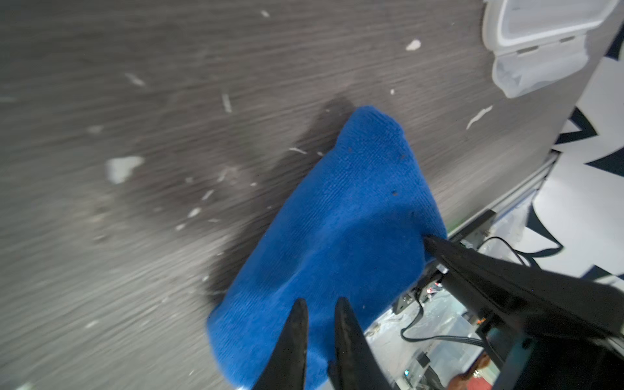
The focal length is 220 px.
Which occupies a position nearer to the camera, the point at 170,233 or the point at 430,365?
the point at 170,233

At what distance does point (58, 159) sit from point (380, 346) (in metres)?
0.40

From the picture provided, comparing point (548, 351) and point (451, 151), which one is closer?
point (548, 351)

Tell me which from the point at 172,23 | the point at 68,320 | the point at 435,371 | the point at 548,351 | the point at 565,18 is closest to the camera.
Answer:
the point at 172,23

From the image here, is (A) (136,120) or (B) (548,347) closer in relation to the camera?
(A) (136,120)

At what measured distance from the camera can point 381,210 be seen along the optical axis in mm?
119

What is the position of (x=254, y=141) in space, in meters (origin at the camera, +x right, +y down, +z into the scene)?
(-0.025, -0.018, 0.090)

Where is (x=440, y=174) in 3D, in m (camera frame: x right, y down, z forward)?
(0.109, -0.012, 0.190)

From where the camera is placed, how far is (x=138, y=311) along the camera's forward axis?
0.10m

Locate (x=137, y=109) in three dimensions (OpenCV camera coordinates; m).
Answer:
(-0.055, -0.023, 0.067)

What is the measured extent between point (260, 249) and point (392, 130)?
0.08m

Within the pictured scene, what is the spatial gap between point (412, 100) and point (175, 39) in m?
0.12

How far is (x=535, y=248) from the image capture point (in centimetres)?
48.7

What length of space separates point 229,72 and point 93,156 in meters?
0.05

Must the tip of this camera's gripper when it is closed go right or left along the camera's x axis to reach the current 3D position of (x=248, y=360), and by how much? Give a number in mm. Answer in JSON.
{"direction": "left", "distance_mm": 36}

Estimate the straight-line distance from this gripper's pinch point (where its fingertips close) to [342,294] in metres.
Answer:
0.04

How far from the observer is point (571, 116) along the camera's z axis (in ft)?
1.20

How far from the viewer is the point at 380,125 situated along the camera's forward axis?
0.313ft

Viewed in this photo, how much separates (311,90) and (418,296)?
0.907 ft

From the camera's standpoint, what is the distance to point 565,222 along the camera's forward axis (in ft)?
1.41

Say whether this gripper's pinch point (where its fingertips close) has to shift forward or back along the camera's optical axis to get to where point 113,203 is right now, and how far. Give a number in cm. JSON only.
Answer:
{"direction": "back", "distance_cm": 2.1}

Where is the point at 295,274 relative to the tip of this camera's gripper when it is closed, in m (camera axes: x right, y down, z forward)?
(-0.010, -0.010, 0.015)

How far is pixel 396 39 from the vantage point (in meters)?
0.10

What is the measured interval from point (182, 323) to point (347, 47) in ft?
0.49

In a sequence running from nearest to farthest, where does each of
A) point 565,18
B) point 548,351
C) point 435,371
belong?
point 548,351 → point 565,18 → point 435,371

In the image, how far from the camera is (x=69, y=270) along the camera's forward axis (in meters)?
0.08

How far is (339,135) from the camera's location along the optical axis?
10.0cm
